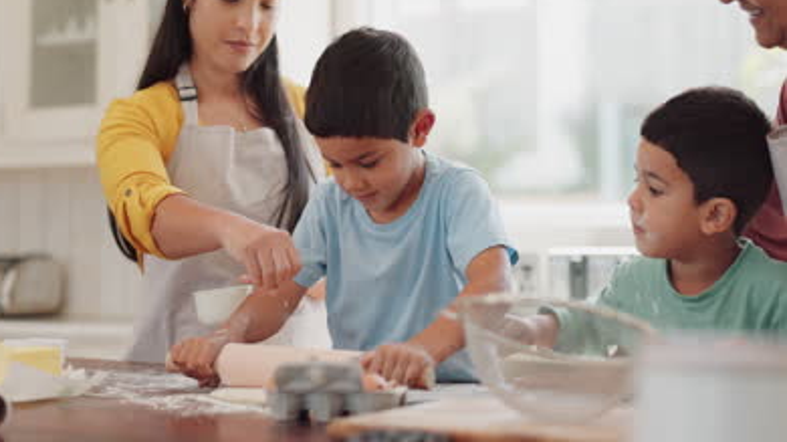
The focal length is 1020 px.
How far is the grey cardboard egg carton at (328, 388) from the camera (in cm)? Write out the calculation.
Edge pixels: (267, 393), (405, 393)
Real span ≈ 12.3 cm
Span in pixels = 405 − 267 = 138 px
Distance = focal length × real span / span in pixels = 1020 × 12.3 / 138 = 90.9 cm
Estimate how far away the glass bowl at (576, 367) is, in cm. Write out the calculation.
Edge pixels: (463, 304), (655, 333)
Real span ≈ 16.0 cm
Span in pixels = √((655 − 463)² + (333 − 304)²) = 194 px
Distance = focal length × real span / span in pixels = 1020 × 16.0 / 194 = 84.1 cm
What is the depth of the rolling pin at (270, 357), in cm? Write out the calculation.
Edge pixels: (215, 363), (433, 375)
Real span ≈ 24.4 cm
Span in pixels = √((433 − 215)² + (375 − 363)²) = 218 px
Distance = focal length × real span / span in pixels = 1020 × 24.4 / 218 = 114.2 cm
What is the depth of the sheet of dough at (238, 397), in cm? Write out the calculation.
Edge pixels: (209, 393), (267, 397)
Real span ≈ 6.0 cm
Span in pixels = √((267 − 209)² + (397 − 393)²) = 58 px
Distance = focal length × real span / span in pixels = 1020 × 6.0 / 58 = 105.5 cm
